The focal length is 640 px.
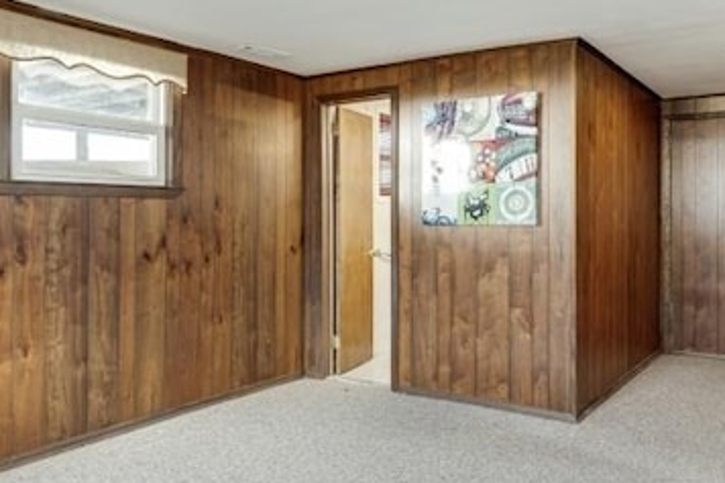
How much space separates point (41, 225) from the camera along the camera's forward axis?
365cm

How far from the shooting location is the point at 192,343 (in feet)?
14.3

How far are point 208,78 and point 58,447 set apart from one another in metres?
2.34

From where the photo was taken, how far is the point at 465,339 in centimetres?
418

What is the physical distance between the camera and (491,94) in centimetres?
401

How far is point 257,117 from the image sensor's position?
4770mm

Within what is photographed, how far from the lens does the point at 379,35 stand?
3.86 meters

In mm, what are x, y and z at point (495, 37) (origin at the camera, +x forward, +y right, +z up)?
(3760, 799, 1211)

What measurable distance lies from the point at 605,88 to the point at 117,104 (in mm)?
3039

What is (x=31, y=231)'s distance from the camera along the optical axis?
11.9 feet

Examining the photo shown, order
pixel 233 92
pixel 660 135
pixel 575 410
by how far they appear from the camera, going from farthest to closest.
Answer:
pixel 660 135 → pixel 233 92 → pixel 575 410

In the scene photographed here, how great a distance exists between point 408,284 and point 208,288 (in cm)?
131

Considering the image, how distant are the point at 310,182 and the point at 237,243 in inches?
31.6

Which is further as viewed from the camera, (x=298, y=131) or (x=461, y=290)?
(x=298, y=131)

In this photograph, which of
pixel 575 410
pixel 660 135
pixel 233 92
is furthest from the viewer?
pixel 660 135

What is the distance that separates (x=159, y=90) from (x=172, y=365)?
5.55 ft

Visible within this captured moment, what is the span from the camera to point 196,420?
4128 mm

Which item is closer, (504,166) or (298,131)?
(504,166)

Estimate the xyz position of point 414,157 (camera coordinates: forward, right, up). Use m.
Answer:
(4.40, 0.37, 0.57)

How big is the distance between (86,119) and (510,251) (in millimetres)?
2530

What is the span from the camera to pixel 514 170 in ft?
12.8

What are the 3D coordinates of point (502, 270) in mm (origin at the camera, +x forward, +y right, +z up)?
(3998, 892, -182)

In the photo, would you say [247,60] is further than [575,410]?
Yes
